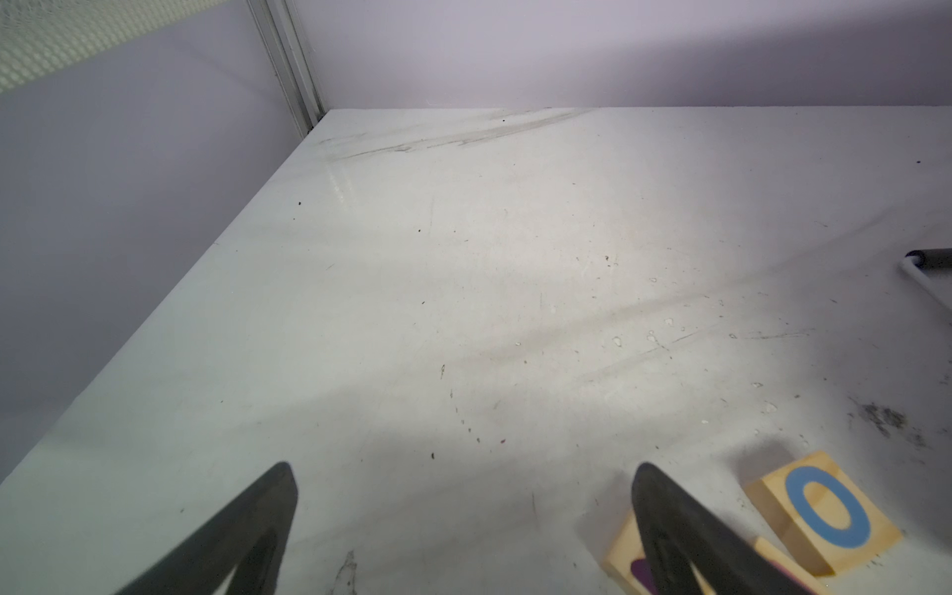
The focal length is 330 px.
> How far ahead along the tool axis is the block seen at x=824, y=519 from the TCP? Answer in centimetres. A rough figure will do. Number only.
1
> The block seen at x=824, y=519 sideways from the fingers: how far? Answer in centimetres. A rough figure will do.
right: 13
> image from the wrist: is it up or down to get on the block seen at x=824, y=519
down
